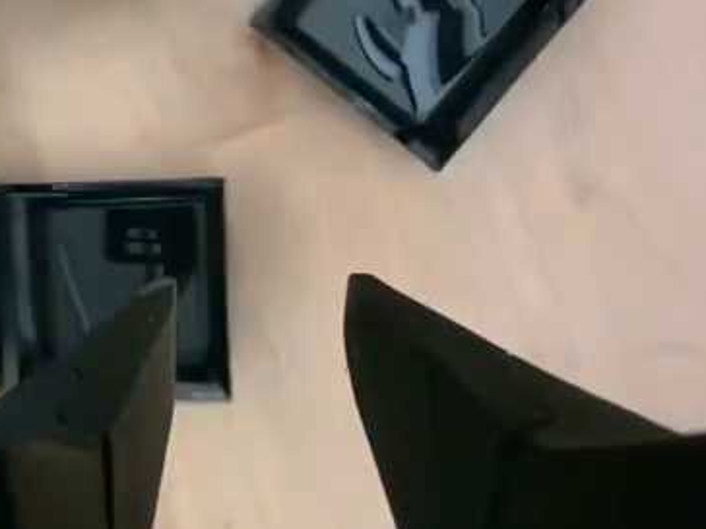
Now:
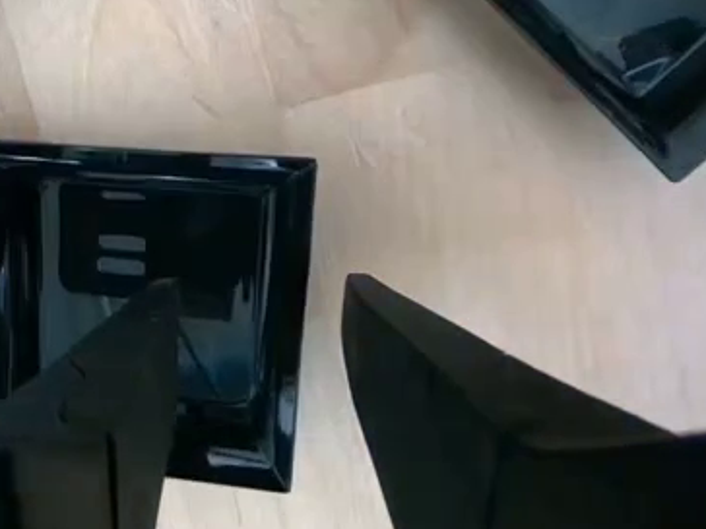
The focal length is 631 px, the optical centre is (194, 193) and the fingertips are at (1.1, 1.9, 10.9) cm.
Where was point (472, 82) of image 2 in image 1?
[317, 122]
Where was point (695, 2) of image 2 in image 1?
[447, 59]
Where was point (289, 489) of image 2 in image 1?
[231, 401]
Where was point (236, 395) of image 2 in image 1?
[191, 345]
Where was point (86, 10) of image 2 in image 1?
[73, 95]
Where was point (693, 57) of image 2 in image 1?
[452, 91]
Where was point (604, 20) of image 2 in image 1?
[393, 75]
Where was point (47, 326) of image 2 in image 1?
[58, 316]
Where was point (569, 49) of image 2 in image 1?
[375, 95]
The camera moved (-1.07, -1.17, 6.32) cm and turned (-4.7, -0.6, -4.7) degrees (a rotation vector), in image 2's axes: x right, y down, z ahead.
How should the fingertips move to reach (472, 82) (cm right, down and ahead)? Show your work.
Match in image 1: (317, 122)
Lens distortion: small
With the camera's turn undone = (317, 122) rotated by (4.7, 0.6, 4.7) degrees = (333, 80)
Parallax in x = 333 − 472 = -139 px
Pixels from centre = 333 − 194 = 139 px
Depth = (focal length × move right − pixels from centre × move ahead) ÷ parallax = (631 × (-1.07) − 139 × 6.32) ÷ (-139) = (-675.17 − 878.48) ÷ (-139) = -1553.65 ÷ (-139) = 11.2 cm
Right of the camera = (x − centre x) × depth ÷ focal length = (472 − 194) × 11.2 ÷ 631 = 4.9 cm
Down from the camera = (y − centre y) × depth ÷ focal length = (82 − 193) × 11.2 ÷ 631 = -2.0 cm
Offset = (right, down, depth) − fingertips = (4.9, -2.0, 11.2) − (1.1, 1.9, 10.9) = (3.8, -3.9, 0.3) cm
Is that point where the fingertips would close? no
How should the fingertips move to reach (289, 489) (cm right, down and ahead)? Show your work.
Match in image 1: (231, 401)
Lens distortion: small
With the camera's turn undone = (231, 401) rotated by (4.7, 0.6, 4.7) degrees = (222, 348)
Parallax in y = 348 − 489 = -141 px
Pixels from centre = 348 − 193 = 155 px
Depth = (focal length × move down − pixels from centre × move ahead) ÷ parallax = (631 × (-1.17) − 155 × 6.32) ÷ (-141) = (-738.27 − 979.6) ÷ (-141) = -1717.87 ÷ (-141) = 12.2 cm
Right of the camera = (x − centre x) × depth ÷ focal length = (289 − 194) × 12.2 ÷ 631 = 1.8 cm
Down from the camera = (y − centre y) × depth ÷ focal length = (489 − 193) × 12.2 ÷ 631 = 5.7 cm
Offset = (right, down, depth) − fingertips = (1.8, 5.7, 12.2) − (1.1, 1.9, 10.9) = (0.7, 3.8, 1.3) cm
Is that point where the fingertips would close? no
